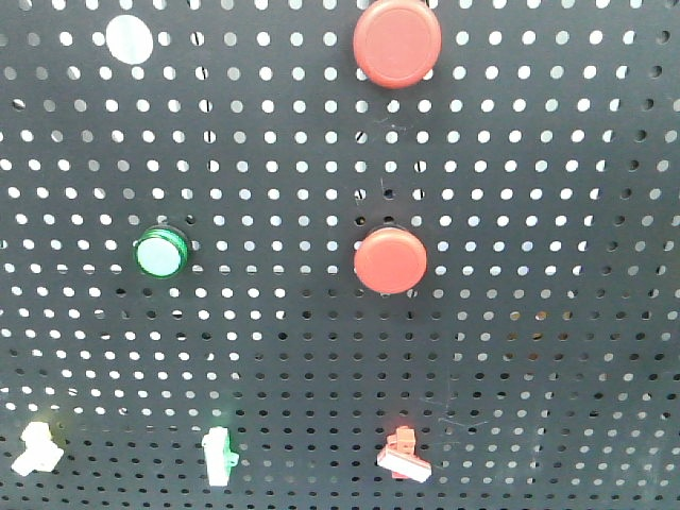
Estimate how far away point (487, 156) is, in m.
0.275
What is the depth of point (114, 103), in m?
0.267
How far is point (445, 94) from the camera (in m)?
0.261
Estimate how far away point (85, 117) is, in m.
0.269
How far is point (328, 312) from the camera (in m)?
0.320
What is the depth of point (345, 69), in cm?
25.7
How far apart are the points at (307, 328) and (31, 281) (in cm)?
16.8
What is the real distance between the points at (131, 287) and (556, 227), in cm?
25.0
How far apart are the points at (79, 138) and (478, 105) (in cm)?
20.8
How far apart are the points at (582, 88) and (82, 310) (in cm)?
31.0
